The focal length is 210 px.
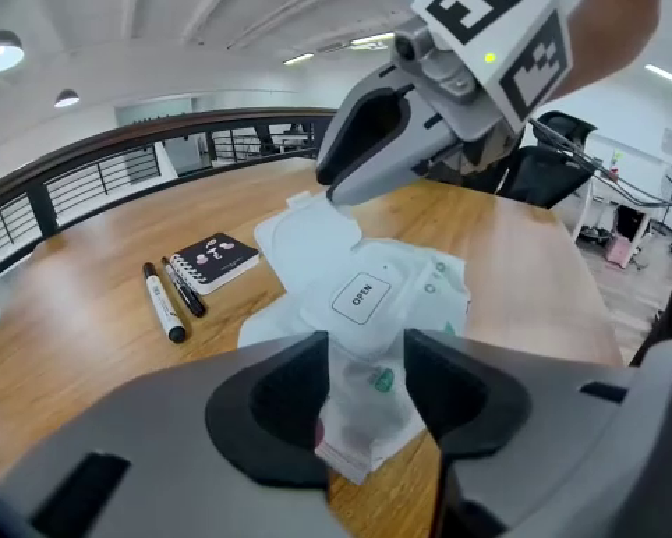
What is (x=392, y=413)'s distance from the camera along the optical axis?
0.110 m

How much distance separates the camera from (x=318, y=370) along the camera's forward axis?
0.101 meters

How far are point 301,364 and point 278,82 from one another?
669.5cm

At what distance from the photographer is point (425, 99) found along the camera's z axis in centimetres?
9.9

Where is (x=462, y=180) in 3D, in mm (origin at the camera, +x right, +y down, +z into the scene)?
(398, -273, 550)

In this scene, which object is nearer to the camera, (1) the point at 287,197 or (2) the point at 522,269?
(2) the point at 522,269

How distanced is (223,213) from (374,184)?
13.72 inches

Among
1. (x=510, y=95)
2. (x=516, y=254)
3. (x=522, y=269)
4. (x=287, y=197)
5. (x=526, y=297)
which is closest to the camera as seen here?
(x=510, y=95)

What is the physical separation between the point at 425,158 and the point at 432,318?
0.361 feet

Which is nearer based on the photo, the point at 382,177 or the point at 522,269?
the point at 382,177

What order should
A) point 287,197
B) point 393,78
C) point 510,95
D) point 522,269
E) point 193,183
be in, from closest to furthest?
point 510,95 < point 393,78 < point 522,269 < point 287,197 < point 193,183

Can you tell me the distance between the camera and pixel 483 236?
0.973 ft

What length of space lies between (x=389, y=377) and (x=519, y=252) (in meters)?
0.297

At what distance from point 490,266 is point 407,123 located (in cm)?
22.5

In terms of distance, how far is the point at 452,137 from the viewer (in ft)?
0.313

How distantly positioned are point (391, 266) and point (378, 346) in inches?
2.69

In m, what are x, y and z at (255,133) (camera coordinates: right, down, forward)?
(-1.700, -2.651, 3.606)

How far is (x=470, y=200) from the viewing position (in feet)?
1.401

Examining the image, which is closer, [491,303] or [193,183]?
[491,303]

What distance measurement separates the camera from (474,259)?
249 millimetres

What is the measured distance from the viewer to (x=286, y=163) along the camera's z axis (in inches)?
29.84

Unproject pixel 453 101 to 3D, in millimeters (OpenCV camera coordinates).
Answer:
(67, -97, 86)

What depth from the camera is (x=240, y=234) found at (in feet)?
1.021
